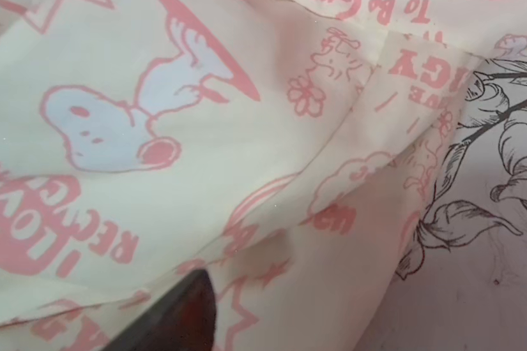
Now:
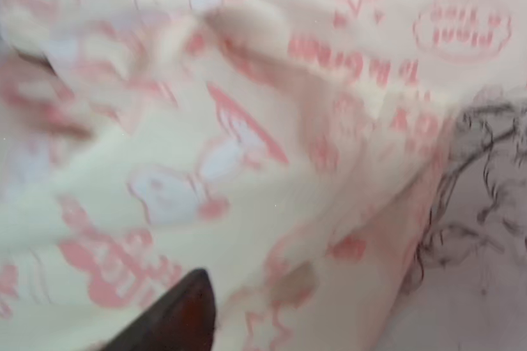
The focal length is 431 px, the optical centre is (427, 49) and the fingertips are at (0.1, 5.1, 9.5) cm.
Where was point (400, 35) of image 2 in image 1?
out of view
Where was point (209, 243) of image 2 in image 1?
[153, 198]
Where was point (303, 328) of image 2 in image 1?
[272, 314]
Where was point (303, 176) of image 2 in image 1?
[278, 118]
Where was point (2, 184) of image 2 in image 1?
out of view
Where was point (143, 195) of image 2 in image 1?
[63, 127]
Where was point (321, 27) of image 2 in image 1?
out of view
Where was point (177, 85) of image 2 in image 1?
out of view
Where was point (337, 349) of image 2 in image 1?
[314, 343]
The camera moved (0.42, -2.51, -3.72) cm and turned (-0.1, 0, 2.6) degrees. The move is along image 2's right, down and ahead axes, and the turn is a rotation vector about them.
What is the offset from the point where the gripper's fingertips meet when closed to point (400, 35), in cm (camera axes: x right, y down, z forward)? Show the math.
Same point in image 1: out of view, so can't triangulate
Depth: about 22.0 cm
Right of the camera = (x - centre x) * depth / focal length = (400 - 427) * 22.0 / 431 = -1.4 cm
Down from the camera = (y - centre y) * depth / focal length = (35 - 49) * 22.0 / 431 = -0.7 cm
From the fingertips = (right, down, depth) - fingertips = (-1.4, -0.7, 22.0) - (0.1, 5.1, 9.5) = (-1.5, -5.8, 12.5) cm
Would the fingertips close on that exact spot? no
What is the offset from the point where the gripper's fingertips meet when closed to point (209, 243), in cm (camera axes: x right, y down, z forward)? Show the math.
Same point in image 1: (153, 198)
Lens distortion: small
Without the rotation = (153, 198) rotated by (0.1, 0, -2.6) degrees = (160, 209)
Parallax in x = 160 - 209 = -49 px
Pixels from centre = 160 - 427 = -267 px
Depth = (focal length * move right - pixels from centre * move ahead) / parallax = (431 * 0.42 - (-267) * (-3.72)) / (-49) = (181.02 - 993.24) / (-49) = -812.22 / (-49) = 16.6 cm
Right of the camera: about -8.4 cm
Down from the camera: about 7.0 cm
From the fingertips = (right, down, depth) - fingertips = (-8.4, 7.0, 16.6) - (0.1, 5.1, 9.5) = (-8.5, 1.9, 7.1) cm
Would the fingertips close on that exact spot? no
